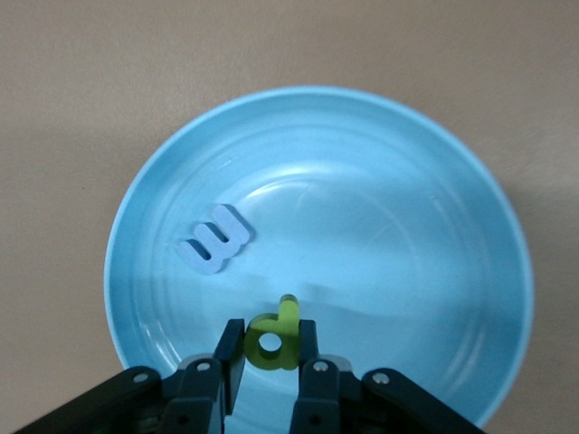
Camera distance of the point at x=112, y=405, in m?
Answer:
The camera is 0.097 meters from the point at x=112, y=405.
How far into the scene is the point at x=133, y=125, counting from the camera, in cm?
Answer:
18.6 centimeters from the camera.
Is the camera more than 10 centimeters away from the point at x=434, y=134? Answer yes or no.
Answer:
Yes.
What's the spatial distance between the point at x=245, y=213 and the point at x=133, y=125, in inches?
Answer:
~3.0 inches
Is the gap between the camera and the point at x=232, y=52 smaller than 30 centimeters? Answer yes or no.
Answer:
Yes.
